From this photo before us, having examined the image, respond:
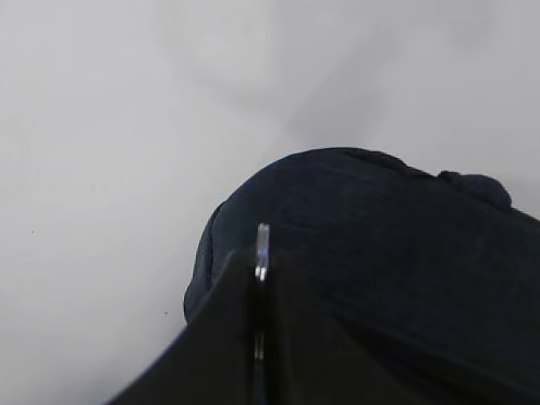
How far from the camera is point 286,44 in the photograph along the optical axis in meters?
0.429

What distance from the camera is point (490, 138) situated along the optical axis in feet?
1.372

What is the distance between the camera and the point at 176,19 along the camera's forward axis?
0.428m

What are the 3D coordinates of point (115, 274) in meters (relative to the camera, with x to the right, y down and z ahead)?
(-0.104, 0.049, 0.363)

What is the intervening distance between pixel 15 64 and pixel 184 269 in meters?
0.208

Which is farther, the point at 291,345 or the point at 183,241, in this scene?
the point at 183,241

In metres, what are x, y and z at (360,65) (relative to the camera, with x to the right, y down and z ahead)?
(0.074, -0.111, 0.429)

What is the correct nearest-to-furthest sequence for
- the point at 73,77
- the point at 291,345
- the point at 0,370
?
the point at 291,345 < the point at 0,370 < the point at 73,77

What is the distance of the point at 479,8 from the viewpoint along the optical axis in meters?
0.456

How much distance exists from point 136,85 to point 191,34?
62 mm

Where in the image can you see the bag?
(403,249)

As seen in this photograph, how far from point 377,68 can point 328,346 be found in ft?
1.248

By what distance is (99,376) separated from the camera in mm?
344

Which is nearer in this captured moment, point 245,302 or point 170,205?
point 245,302

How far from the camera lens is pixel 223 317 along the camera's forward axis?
0.089 meters

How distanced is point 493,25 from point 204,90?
253 mm

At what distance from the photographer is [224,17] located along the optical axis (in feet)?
1.414

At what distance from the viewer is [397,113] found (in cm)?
41.9
